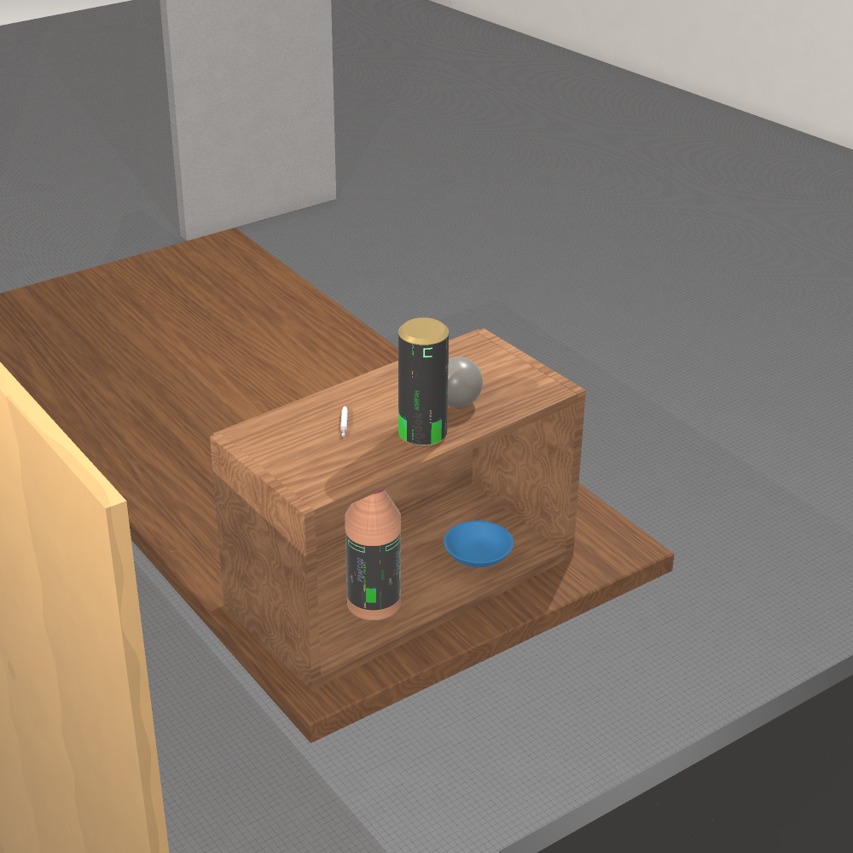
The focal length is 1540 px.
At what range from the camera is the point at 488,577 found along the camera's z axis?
1.840 m

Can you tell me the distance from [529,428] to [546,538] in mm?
147

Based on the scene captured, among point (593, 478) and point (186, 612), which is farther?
point (593, 478)

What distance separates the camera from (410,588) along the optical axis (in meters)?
1.822

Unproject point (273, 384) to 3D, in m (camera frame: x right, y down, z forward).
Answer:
(-0.221, -0.061, 2.228)

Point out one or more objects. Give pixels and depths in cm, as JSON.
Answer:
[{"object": "bowl", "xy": [478, 543], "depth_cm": 188.9}, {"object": "bottle", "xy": [373, 557], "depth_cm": 172.4}]

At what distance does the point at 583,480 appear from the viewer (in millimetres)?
3441

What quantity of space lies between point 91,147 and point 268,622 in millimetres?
3566

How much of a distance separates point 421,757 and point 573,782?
0.270 meters

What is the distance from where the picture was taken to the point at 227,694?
2.856 metres

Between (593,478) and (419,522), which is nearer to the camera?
(419,522)

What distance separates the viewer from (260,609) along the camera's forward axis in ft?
5.670

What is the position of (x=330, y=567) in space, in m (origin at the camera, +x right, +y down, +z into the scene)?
(-0.115, 0.170, 1.854)

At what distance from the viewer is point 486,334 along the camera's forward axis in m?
1.869

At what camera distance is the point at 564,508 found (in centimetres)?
185.6

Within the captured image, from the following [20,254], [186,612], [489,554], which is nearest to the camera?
[489,554]

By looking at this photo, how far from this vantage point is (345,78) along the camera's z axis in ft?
18.122

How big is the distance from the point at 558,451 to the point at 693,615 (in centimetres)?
133.0
